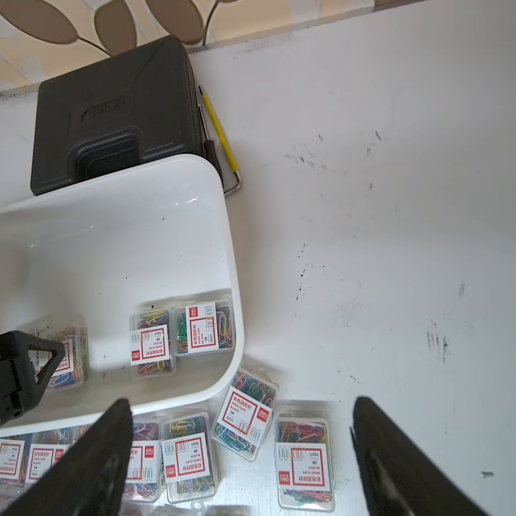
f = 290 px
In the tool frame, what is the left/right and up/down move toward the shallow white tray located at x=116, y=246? Move 0.171 m to the left and 0.082 m down.
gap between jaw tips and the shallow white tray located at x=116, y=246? Looks like 0.354 m.
